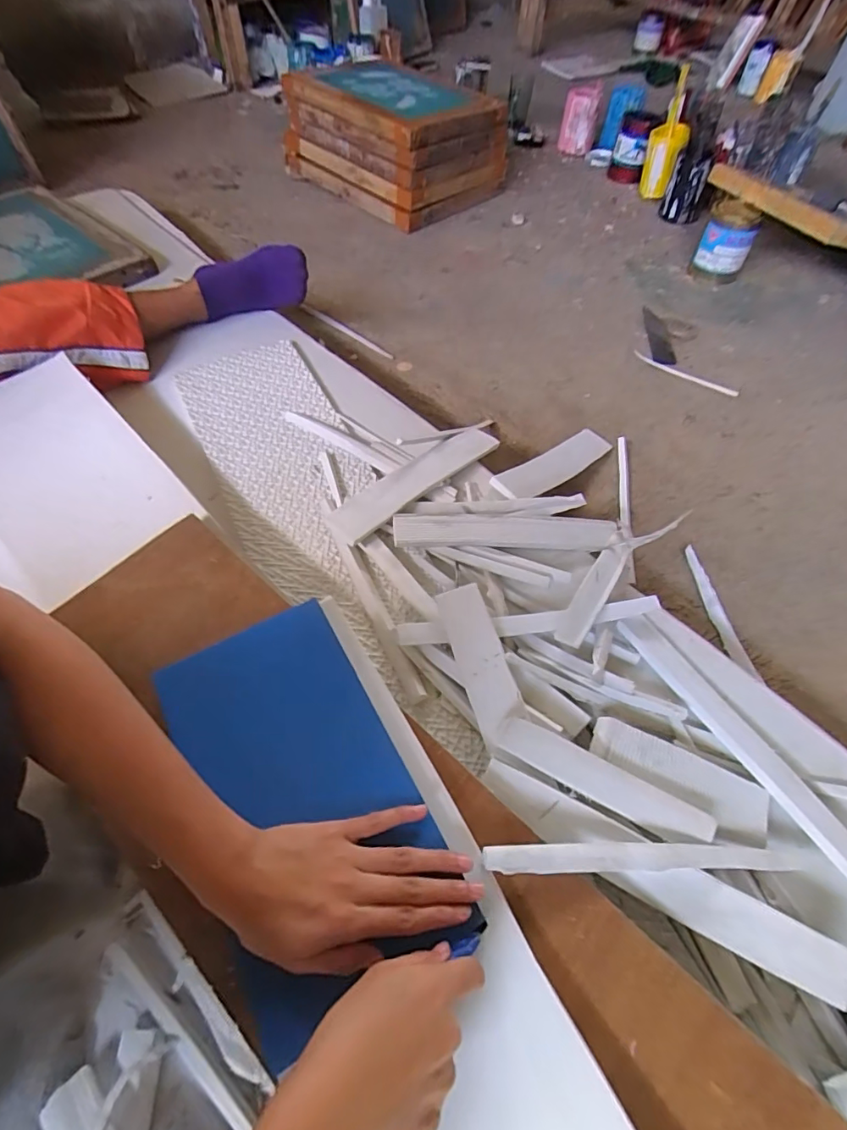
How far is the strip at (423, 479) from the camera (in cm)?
65.6
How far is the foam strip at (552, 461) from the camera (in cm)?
74.4
